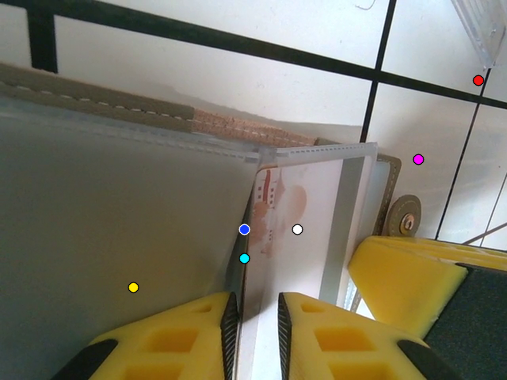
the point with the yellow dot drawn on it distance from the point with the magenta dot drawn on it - 13.7 centimeters
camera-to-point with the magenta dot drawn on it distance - 14.9 centimeters
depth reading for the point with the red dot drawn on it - 16.1 centimeters
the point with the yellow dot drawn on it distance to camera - 6.9 centimeters
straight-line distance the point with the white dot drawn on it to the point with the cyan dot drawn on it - 2.0 centimeters
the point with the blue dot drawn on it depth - 8.3 centimeters
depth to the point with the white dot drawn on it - 9.7 centimeters
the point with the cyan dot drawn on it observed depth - 8.6 centimeters
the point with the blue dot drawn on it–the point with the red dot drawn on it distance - 15.7 centimeters
